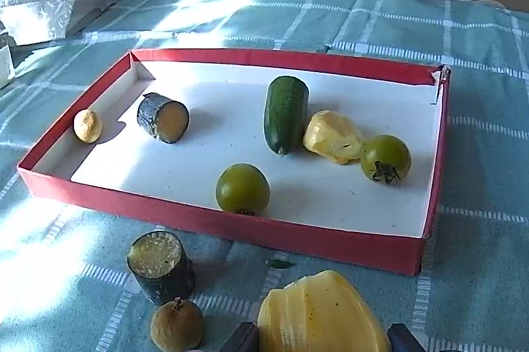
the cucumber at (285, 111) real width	33 millimeters.
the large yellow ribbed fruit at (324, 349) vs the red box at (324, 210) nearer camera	The large yellow ribbed fruit.
